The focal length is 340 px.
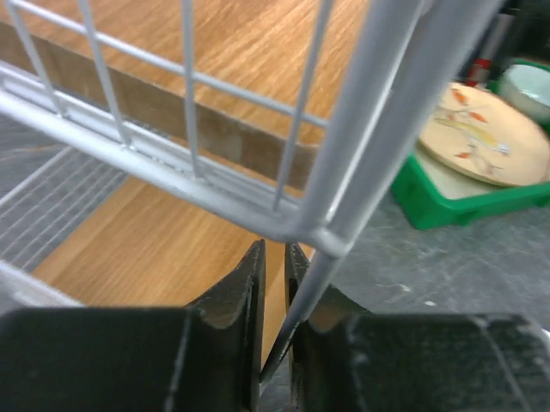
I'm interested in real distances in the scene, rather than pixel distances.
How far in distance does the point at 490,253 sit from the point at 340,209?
376 millimetres

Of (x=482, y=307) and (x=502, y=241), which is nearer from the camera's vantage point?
(x=482, y=307)

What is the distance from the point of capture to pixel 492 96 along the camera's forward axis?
0.48 metres

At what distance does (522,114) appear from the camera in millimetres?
464

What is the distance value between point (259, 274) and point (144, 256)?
0.21 meters

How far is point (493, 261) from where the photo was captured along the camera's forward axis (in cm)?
35.2

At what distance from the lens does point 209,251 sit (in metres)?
0.30

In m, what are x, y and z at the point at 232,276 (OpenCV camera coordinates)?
(-0.014, 0.021, 0.100)

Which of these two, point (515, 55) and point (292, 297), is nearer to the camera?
point (292, 297)

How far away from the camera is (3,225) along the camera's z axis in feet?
0.92

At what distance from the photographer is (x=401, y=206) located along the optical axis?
0.37 m

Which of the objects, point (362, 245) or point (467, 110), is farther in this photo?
point (467, 110)

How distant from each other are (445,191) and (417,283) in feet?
0.38

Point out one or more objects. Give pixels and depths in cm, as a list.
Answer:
- plate (481,132): 44.8 cm

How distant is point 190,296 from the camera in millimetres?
271

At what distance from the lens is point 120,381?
3.0 cm

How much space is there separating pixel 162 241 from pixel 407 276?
0.23 m

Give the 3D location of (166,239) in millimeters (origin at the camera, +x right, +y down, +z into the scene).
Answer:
(-100, 29, 297)
